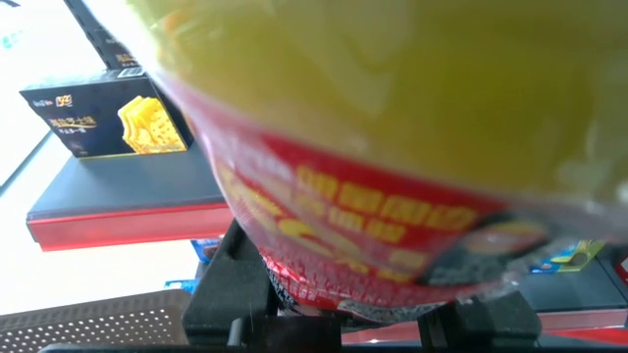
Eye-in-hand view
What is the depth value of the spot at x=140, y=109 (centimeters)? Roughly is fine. It's about 36 centimeters away.
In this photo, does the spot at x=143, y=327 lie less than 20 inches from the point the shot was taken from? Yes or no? Yes.
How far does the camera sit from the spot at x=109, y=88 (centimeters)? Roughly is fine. Roughly 34 centimeters.
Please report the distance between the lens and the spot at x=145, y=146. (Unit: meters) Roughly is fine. Approximately 0.39 meters.
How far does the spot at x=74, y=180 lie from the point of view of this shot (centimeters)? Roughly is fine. About 39 centimeters.
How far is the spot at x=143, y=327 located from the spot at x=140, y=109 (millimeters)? Estimated: 236 millimeters.
